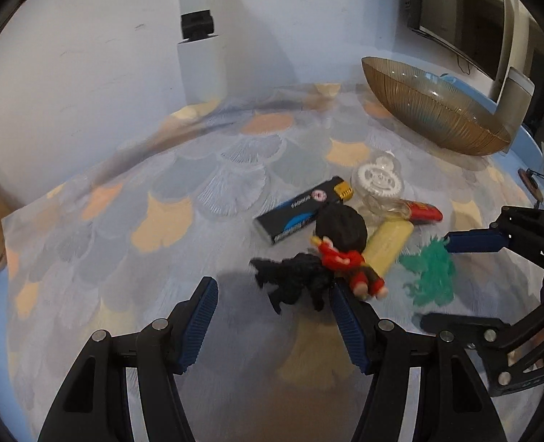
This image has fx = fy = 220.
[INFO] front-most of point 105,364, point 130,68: point 105,364
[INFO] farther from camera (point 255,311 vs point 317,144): point 317,144
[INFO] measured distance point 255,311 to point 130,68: 0.296 m
